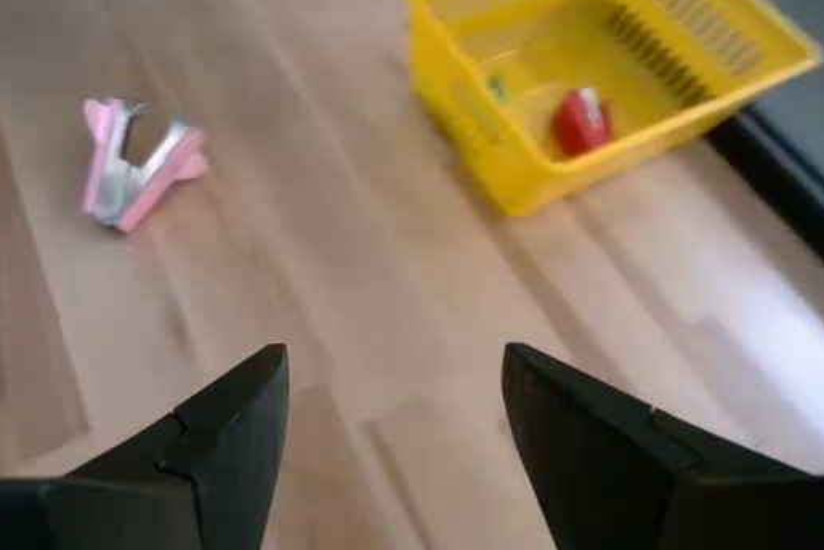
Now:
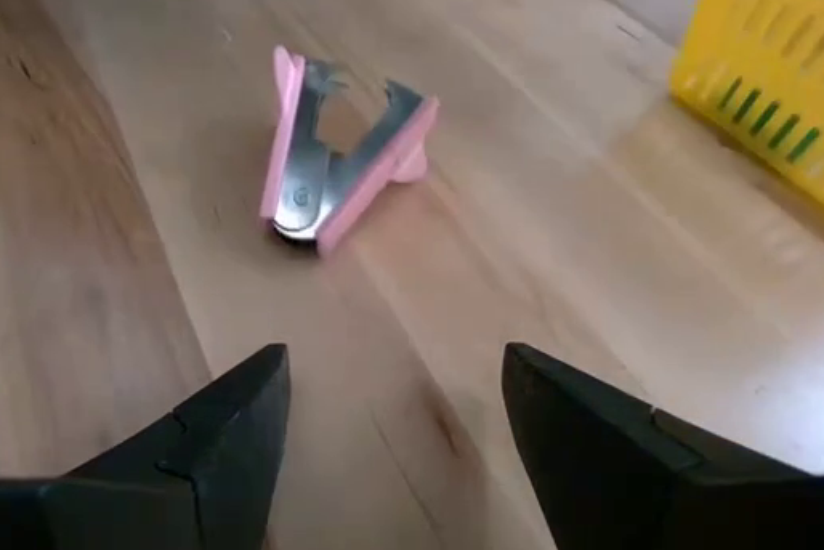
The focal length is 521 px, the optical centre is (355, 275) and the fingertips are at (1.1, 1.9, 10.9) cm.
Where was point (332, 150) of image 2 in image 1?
[130, 165]
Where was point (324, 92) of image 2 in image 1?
[130, 121]
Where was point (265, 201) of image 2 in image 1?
[86, 201]
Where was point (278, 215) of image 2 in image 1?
[95, 210]
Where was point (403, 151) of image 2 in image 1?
[181, 161]
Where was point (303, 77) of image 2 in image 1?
[114, 113]
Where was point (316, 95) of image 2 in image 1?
[124, 124]
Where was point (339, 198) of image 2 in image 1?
[133, 197]
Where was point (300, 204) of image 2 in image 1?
[108, 202]
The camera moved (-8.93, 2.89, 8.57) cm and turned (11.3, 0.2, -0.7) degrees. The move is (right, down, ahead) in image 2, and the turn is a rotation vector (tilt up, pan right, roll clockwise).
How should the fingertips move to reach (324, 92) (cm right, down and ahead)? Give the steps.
Match in image 1: (130, 121)
Lens distortion: small
Corrected for the turn = (130, 121) rotated by (-11.3, -0.2, 0.7) degrees = (138, 225)
Parallax in x = 138 - 324 = -186 px
Pixels from centre = 138 - 355 = -217 px
Depth = (focal length · move right - pixels from centre · move ahead) / parallax = (521 · (-8.93) - (-217) · 8.57) / (-186) = (-4652.53 - (-1859.69)) / (-186) = -2792.84 / (-186) = 15.0 cm
Right of the camera = (x - centre x) · depth / focal length = (324 - 355) · 15.0 / 521 = -0.9 cm
Down from the camera = (y - centre y) · depth / focal length = (92 - 275) · 15.0 / 521 = -5.3 cm
From the fingertips = (right, down, depth) - fingertips = (-0.9, -5.3, 15.0) - (1.1, 1.9, 10.9) = (-2.0, -7.2, 4.1) cm
Between the fingers? no
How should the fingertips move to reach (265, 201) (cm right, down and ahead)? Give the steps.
Match in image 1: (86, 201)
Lens distortion: small
Corrected for the turn = (86, 201) rotated by (-11.3, -0.2, 0.7) degrees = (86, 301)
Parallax in x = 86 - 265 = -179 px
Pixels from centre = 86 - 355 = -269 px
Depth = (focal length · move right - pixels from centre · move ahead) / parallax = (521 · (-8.93) - (-269) · 8.57) / (-179) = (-4652.53 - (-2305.33)) / (-179) = -2347.2 / (-179) = 13.1 cm
Right of the camera = (x - centre x) · depth / focal length = (265 - 355) · 13.1 / 521 = -2.3 cm
Down from the camera = (y - centre y) · depth / focal length = (201 - 275) · 13.1 / 521 = -1.9 cm
From the fingertips = (right, down, depth) - fingertips = (-2.3, -1.9, 13.1) - (1.1, 1.9, 10.9) = (-3.4, -3.8, 2.2) cm
Between the fingers? no
